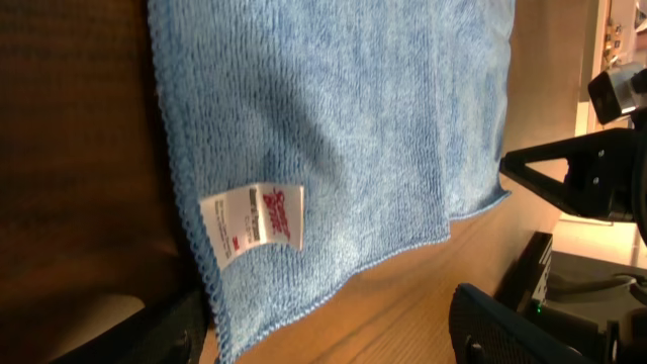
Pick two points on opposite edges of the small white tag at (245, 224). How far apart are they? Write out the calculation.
Actual span ≈ 2.9 cm
Endpoints: (208, 234), (303, 210)
Span in pixels = √((303 − 208)² + (234 − 210)²) = 98 px
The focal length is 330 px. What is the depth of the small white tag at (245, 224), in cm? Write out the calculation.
Depth = focal length × actual span / span in pixels = 330 × 2.9 / 98 = 9.8 cm
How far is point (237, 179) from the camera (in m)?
0.098
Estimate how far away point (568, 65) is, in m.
0.569
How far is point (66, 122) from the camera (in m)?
0.070
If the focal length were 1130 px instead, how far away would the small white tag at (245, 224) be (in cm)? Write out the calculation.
Depth = focal length × actual span / span in pixels = 1130 × 2.9 / 98 = 33.4 cm
